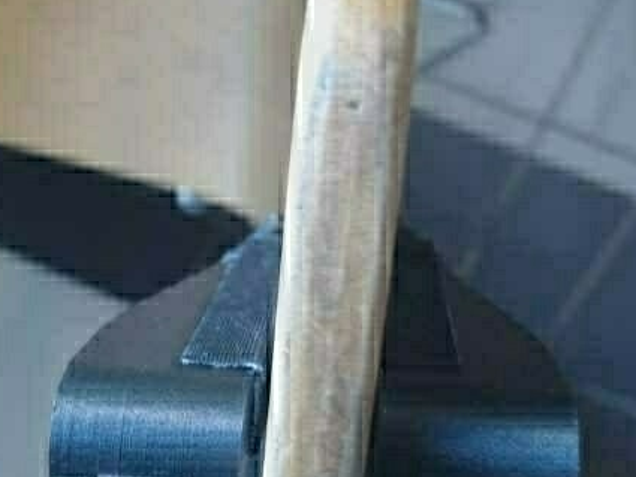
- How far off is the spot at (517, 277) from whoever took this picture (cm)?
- 109.9cm
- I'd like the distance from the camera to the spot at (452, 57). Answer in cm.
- 92.9cm
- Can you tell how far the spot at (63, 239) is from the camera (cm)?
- 107.0cm
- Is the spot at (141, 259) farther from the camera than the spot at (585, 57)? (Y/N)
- Y
